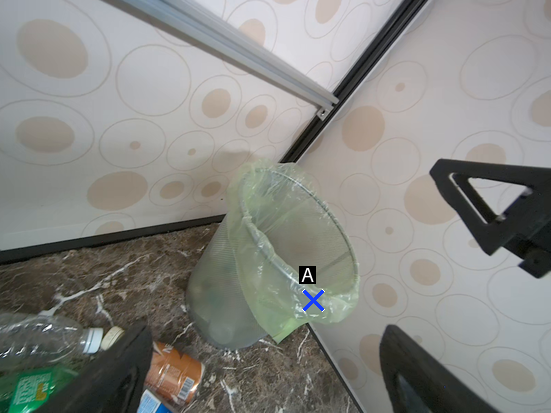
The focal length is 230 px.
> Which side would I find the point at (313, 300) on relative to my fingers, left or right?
Right.
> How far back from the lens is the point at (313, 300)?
29.3cm.
